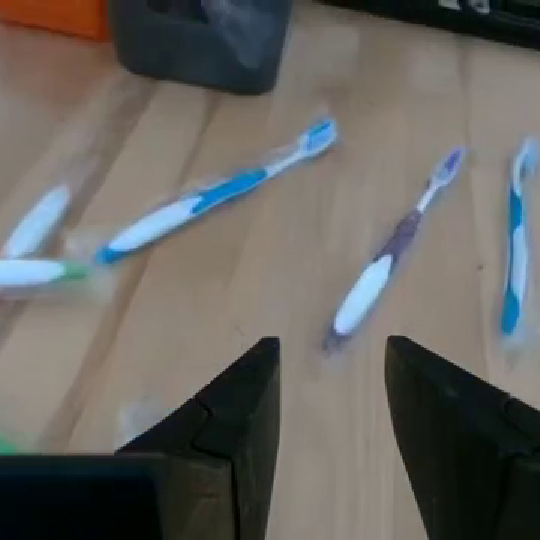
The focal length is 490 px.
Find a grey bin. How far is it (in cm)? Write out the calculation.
Location: (173, 47)
Endpoints: (116, 47), (282, 47)
Size in pixels = 282 - 116 = 166 px
Actual size ~ 12.1 cm
Distance = focal length * actual size / size in pixels = 490 * 12.1 / 166 = 35.7 cm
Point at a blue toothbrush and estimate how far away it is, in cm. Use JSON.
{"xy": [527, 159], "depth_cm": 36.3}
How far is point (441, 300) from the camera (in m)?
0.27
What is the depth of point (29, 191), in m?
0.28
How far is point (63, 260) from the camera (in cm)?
25.4
